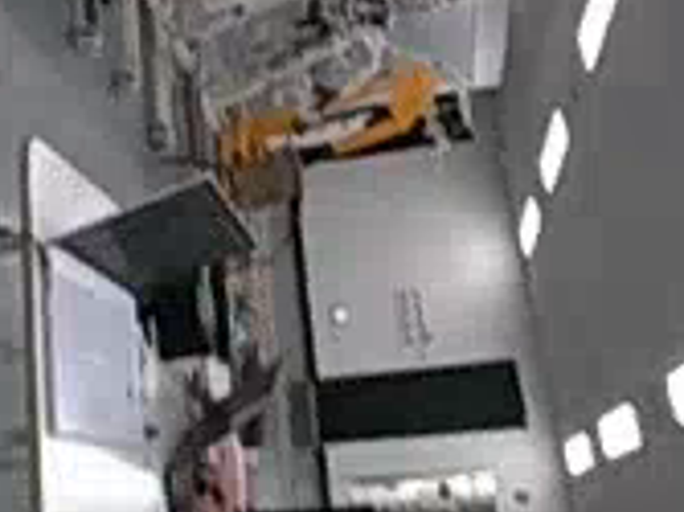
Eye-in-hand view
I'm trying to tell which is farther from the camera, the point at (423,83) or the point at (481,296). the point at (481,296)
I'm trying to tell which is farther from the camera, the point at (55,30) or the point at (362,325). the point at (362,325)
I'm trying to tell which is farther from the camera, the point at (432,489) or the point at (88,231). the point at (432,489)
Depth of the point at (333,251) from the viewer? approx. 7.99 m
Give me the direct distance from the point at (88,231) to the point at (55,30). approx. 2.38 m
